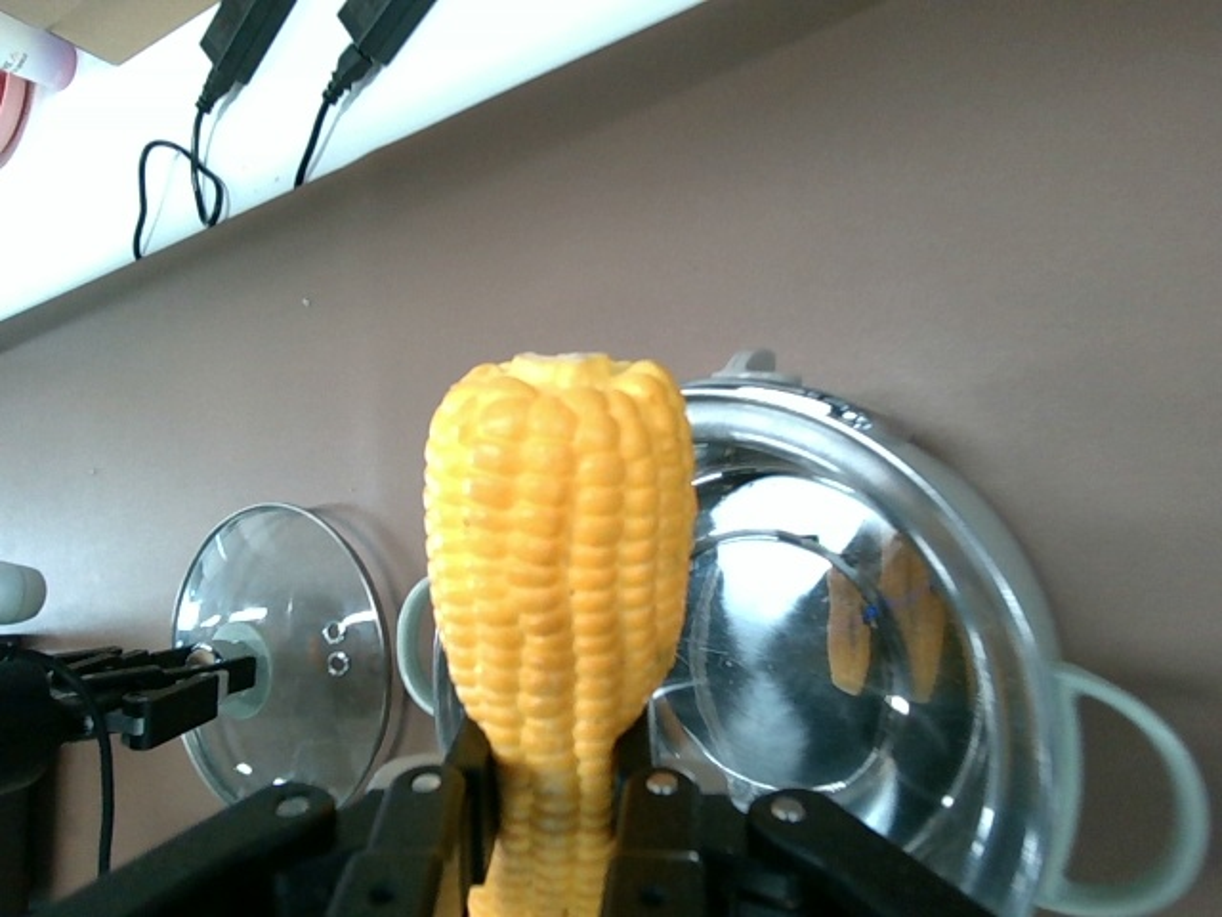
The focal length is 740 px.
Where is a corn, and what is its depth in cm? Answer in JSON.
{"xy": [558, 457], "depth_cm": 11.1}
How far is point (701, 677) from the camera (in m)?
0.359
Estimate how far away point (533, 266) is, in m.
0.488
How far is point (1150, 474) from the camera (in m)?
0.314
